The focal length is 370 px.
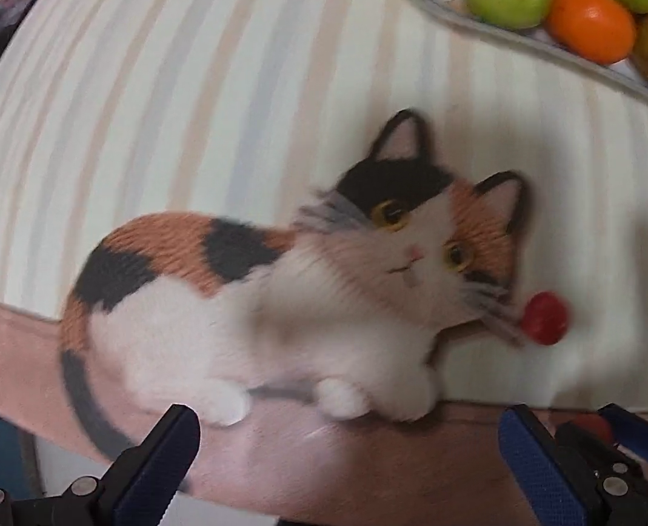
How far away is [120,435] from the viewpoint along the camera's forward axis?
18.3 cm

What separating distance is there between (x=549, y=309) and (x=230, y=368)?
16.3 centimetres

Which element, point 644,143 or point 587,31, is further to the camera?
point 644,143

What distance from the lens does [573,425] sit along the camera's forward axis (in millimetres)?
132

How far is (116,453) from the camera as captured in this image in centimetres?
18.1

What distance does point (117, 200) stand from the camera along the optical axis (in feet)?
0.658

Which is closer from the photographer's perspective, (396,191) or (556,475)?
(556,475)

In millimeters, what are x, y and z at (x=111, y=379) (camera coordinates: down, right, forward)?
(66, -128, 187)

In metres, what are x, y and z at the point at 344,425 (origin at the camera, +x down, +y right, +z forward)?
(0.081, 0.010, 0.173)

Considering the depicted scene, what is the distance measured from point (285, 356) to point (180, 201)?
10.3 cm

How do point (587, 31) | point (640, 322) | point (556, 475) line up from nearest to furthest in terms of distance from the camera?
point (556, 475)
point (587, 31)
point (640, 322)

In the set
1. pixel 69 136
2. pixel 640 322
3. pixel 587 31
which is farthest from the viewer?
pixel 69 136

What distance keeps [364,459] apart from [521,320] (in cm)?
10.9

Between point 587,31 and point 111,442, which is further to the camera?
point 111,442

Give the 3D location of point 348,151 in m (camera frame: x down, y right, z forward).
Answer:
(-0.060, 0.013, 0.191)

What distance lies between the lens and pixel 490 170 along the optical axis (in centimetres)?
18.3

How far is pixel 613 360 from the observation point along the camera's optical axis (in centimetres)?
16.3

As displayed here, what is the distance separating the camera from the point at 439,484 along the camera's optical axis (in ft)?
0.539

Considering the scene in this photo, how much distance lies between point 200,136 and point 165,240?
0.064 meters

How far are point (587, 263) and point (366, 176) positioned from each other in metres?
0.134

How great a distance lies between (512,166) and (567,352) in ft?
0.353

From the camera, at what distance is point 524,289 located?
0.174 meters

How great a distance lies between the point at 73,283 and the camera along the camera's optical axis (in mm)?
197
